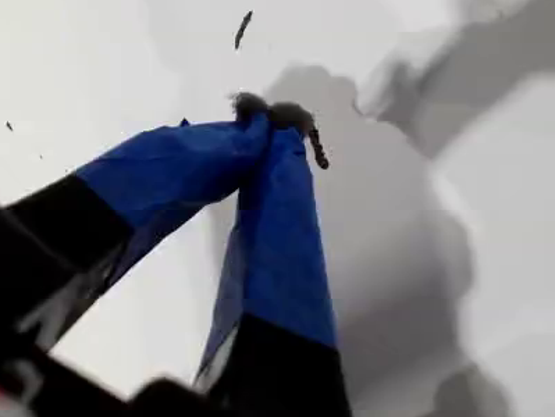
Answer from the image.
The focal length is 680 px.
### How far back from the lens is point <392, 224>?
About 0.192 m

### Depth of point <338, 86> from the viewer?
About 0.192 m

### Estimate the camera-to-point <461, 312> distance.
About 0.189 m

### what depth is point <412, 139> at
About 0.186 m

